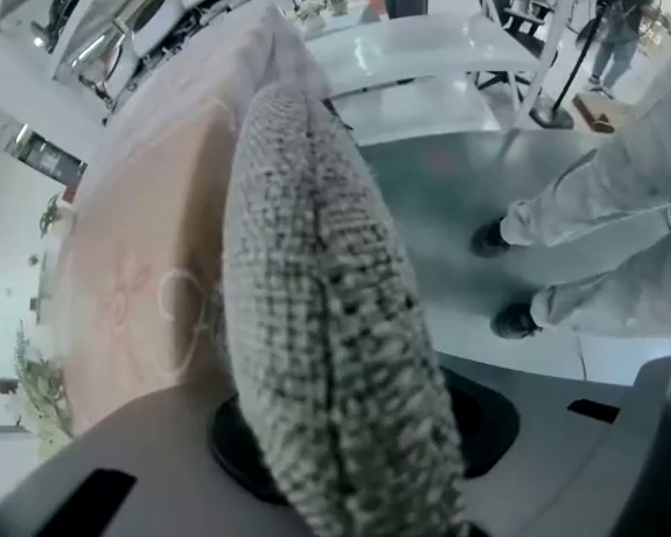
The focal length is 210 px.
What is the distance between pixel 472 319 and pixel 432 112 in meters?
1.14

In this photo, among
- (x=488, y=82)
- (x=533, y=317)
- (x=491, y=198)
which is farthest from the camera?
(x=488, y=82)

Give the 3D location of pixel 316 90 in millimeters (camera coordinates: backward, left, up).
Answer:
(-436, 62, 466)

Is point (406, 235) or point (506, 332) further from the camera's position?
point (406, 235)

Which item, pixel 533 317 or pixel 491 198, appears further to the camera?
pixel 491 198

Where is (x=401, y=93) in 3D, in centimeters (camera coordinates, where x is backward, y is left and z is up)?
(-103.0, -40.5, 113.8)

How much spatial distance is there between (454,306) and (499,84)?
6.113ft

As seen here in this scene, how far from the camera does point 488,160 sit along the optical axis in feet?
2.29

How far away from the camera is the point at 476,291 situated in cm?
64.3

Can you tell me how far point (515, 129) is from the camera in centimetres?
66.6

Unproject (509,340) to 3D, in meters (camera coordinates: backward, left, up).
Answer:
(-0.573, -0.602, -0.274)

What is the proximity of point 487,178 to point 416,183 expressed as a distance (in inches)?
12.45

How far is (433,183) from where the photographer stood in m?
0.77

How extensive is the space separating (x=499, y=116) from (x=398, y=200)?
1162 millimetres

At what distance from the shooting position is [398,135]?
964mm

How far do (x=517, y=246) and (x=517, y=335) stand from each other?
1.090 feet

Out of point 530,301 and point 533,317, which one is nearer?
point 533,317

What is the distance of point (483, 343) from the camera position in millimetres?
605

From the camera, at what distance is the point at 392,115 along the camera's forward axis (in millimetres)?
1009

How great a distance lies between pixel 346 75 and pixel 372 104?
620mm

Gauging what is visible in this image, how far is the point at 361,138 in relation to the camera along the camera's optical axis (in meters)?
1.03

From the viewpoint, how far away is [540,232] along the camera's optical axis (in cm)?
40.5

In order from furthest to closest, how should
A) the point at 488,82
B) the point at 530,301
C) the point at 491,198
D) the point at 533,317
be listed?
the point at 488,82 > the point at 491,198 > the point at 530,301 > the point at 533,317
